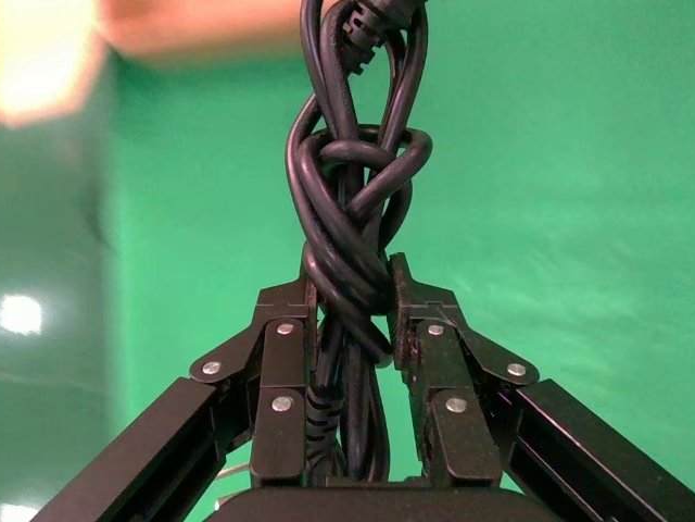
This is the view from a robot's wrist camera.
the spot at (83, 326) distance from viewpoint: 0.402 m.
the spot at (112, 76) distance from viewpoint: 0.370 m.
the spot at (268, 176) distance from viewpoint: 0.367 m.
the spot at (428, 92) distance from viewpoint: 0.348 m.
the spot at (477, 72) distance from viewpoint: 0.342 m.
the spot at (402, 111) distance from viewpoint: 0.142 m.
